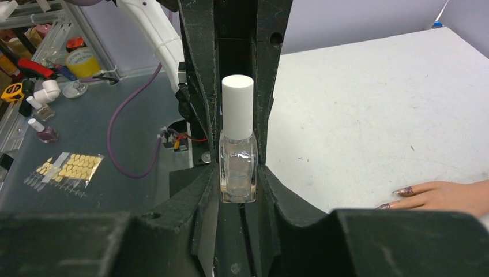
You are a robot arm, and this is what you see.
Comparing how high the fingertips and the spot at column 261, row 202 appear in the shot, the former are higher.
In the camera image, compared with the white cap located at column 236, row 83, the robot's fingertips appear lower.
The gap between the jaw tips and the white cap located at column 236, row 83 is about 5 centimeters.
